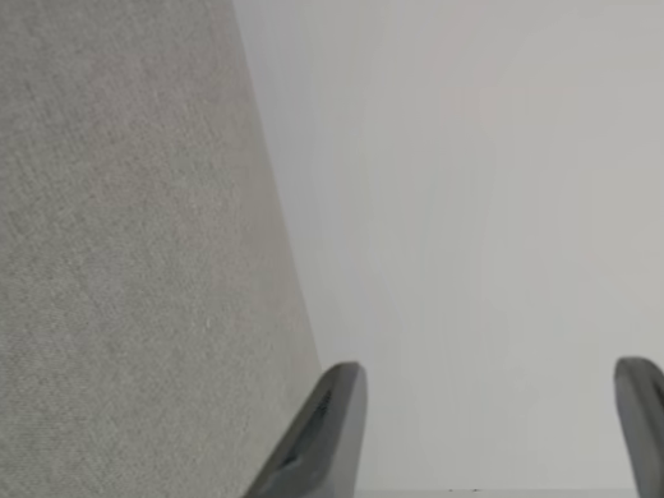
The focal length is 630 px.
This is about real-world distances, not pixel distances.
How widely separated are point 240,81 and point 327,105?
100 mm

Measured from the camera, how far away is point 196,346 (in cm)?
26.9

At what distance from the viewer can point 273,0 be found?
37.7 centimetres

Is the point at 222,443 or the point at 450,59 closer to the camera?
the point at 222,443

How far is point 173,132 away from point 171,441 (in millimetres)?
117

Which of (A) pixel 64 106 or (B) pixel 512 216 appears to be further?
(B) pixel 512 216

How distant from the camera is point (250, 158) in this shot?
1.075ft

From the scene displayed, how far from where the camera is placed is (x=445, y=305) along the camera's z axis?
0.479 metres

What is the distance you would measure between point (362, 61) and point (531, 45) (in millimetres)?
110

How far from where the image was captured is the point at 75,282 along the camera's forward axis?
21.2 centimetres

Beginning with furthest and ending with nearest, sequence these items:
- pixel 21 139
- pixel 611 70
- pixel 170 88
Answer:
pixel 611 70 → pixel 170 88 → pixel 21 139

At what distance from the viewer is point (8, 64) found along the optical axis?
19.6 centimetres

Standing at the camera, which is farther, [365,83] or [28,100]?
[365,83]

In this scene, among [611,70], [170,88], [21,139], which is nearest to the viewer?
[21,139]

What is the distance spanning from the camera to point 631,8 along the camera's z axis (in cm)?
32.9

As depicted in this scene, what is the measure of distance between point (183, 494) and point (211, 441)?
1.03 inches

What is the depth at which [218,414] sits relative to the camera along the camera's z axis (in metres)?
0.282

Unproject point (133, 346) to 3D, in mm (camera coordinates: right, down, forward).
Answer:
(-65, 34, 234)

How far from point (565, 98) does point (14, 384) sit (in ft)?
1.010

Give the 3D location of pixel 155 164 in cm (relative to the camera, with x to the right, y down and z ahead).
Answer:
(-6.2, -3.1, 25.2)

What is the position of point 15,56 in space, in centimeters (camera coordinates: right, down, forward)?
(-8.4, -5.2, 19.8)

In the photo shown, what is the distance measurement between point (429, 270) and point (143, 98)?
10.45 inches

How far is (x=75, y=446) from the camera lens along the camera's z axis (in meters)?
0.208
